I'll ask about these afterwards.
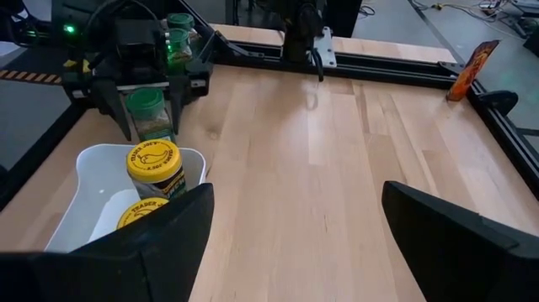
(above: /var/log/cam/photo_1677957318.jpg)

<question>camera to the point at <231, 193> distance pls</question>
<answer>36.7 cm.</answer>
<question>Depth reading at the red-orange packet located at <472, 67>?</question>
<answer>50.5 cm.</answer>
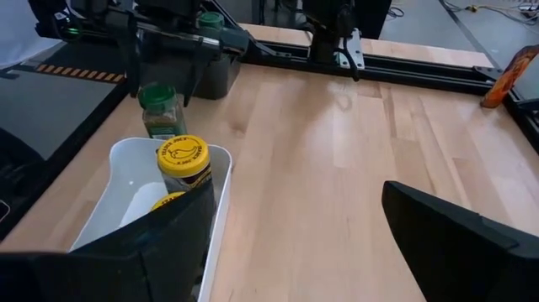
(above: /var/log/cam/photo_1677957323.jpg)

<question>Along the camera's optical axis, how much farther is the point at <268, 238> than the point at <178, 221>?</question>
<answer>25.3 cm.</answer>
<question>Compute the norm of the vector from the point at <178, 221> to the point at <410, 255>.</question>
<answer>7.4 cm.</answer>
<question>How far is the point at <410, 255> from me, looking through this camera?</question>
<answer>8.9 cm.</answer>
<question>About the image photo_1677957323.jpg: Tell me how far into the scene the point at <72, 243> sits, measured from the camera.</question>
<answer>31.0 cm.</answer>
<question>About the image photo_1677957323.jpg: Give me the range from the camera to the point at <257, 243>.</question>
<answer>32.2 cm.</answer>
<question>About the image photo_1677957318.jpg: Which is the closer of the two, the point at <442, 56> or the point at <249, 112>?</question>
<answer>The point at <249, 112>.</answer>
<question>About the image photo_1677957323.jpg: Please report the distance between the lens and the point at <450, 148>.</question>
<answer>44.5 cm.</answer>
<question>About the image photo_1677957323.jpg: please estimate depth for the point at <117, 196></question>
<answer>31.8 cm.</answer>
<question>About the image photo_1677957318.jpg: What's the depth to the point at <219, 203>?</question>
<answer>35.7 cm.</answer>
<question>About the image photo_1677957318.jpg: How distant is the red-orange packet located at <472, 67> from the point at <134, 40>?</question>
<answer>56.8 cm.</answer>
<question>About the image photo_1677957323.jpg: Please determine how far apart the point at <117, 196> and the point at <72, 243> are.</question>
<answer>7.1 cm.</answer>
